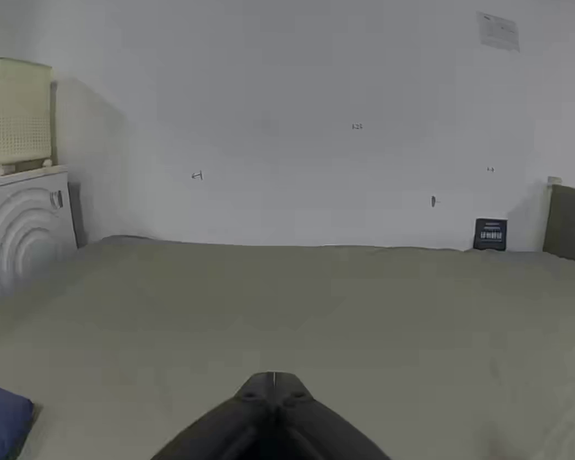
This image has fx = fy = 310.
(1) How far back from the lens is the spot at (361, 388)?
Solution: Approx. 44.1cm
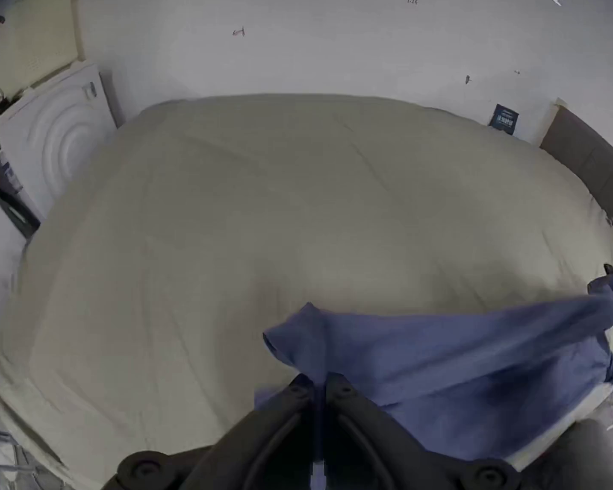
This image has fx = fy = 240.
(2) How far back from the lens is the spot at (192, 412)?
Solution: Approx. 18.8cm
